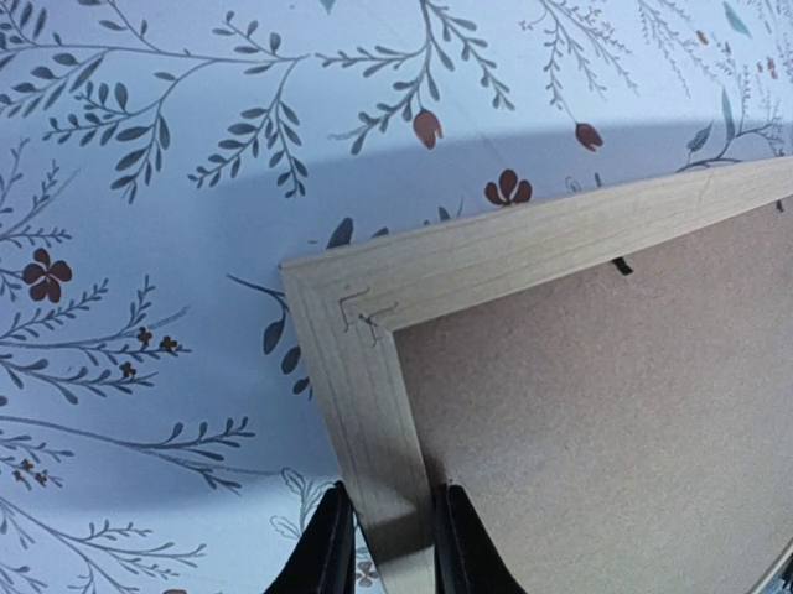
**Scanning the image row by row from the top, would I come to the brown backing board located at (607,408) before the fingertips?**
Yes.

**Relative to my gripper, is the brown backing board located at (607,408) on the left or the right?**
That's right.

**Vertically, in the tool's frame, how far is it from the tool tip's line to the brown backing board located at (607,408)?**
Target offset 0.3 centimetres up.

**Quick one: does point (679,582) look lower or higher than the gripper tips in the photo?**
Point (679,582) is lower in the photo.

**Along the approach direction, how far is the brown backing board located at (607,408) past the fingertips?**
2.8 centimetres in the pointing direction.

